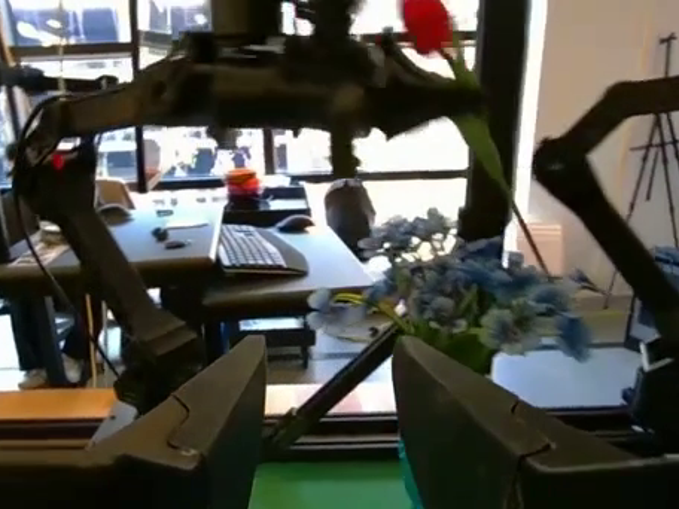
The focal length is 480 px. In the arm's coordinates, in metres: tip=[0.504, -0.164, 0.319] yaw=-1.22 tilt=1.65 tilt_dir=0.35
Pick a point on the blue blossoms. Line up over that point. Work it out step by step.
Blue blossoms: at (466, 298)
Going straight down, the gripper lands: below the image
Offset right in the image ≈ 0.118 m
Offset up in the image ≈ 0.240 m
Image right, in the arm's axes = (cos(yaw), sin(yaw)) = (cos(-1.22), sin(-1.22)) = (0.344, -0.939)
Image up, in the arm's axes = (-sin(yaw), cos(yaw)) = (0.939, 0.344)
Move = offset right × image right + offset up × image up = 0.118 × (0.344, -0.939) + 0.240 × (0.939, 0.344) = (0.266, -0.028) m
Goal = tip + move = (0.504, -0.164) + (0.266, -0.028) = (0.770, -0.192) m
Distance to move = √(0.266² + (-0.028)²) = 0.267 m
Lined up before moving (within 0.02 m)? 0.267 ≥ 0.02, so no
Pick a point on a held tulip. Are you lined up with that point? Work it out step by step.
Held tulip: at (425, 23)
Going straight down, the gripper lands: below the image
Offset right in the image ≈ 0.087 m
Offset up in the image ≈ 0.277 m
Image right, in the arm's axes = (cos(yaw), sin(yaw)) = (cos(-1.22), sin(-1.22)) = (0.344, -0.939)
Image up, in the arm's axes = (-sin(yaw), cos(yaw)) = (0.939, 0.344)
Move = offset right × image right + offset up × image up = 0.087 × (0.344, -0.939) + 0.277 × (0.939, 0.344) = (0.290, 0.014) m
Goal = tip + move = (0.504, -0.164) + (0.290, 0.014) = (0.794, -0.150) m
Distance to move = √(0.290² + 0.014²) = 0.290 m
Lined up (within 0.02 m)? 0.290 ≥ 0.02, so no
